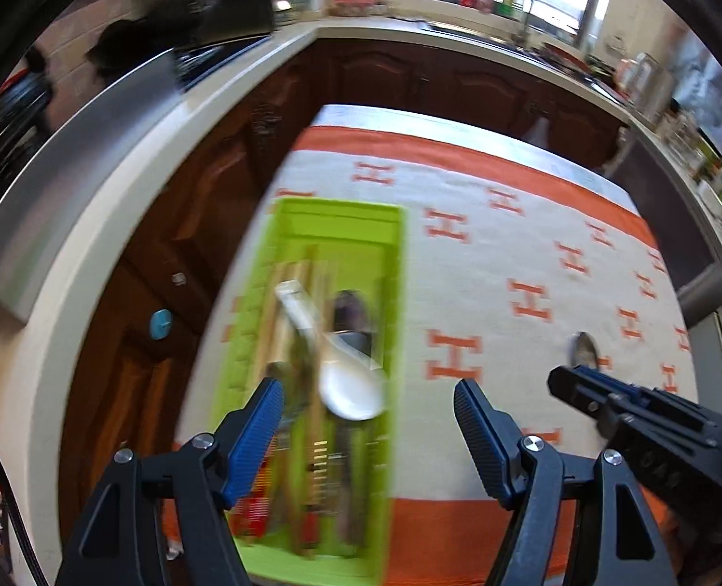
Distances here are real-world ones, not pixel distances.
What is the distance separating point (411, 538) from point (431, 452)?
7.1cm

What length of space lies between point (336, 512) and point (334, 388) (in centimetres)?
9.5

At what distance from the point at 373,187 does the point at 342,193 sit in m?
0.038

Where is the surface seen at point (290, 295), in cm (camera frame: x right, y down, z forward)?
(-5.5, 0.2, 22.7)

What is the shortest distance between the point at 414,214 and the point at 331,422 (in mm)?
229

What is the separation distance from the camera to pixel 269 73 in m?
0.451

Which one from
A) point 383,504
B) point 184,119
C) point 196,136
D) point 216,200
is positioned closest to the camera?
point 383,504

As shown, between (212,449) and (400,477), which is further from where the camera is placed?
(400,477)

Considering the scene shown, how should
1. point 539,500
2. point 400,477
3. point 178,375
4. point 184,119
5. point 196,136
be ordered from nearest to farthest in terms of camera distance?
point 539,500 → point 400,477 → point 184,119 → point 196,136 → point 178,375

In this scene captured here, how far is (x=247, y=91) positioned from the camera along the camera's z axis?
1.217 ft

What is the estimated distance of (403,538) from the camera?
0.161m

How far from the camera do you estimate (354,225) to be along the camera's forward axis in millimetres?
276

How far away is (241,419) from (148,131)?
369 millimetres

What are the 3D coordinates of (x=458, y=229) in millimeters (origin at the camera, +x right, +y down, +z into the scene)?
(107, -71, 310)

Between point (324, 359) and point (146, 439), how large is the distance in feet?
0.950

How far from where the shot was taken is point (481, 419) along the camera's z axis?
8.5cm

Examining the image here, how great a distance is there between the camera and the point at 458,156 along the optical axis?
15.20 inches

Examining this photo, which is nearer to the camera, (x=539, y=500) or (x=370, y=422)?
(x=539, y=500)

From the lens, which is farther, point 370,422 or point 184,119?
point 184,119

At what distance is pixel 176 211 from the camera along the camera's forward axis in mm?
315

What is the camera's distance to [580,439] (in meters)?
0.195

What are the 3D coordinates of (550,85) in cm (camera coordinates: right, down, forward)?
(58.4, -66.2, 61.3)

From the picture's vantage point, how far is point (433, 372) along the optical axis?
0.229 meters
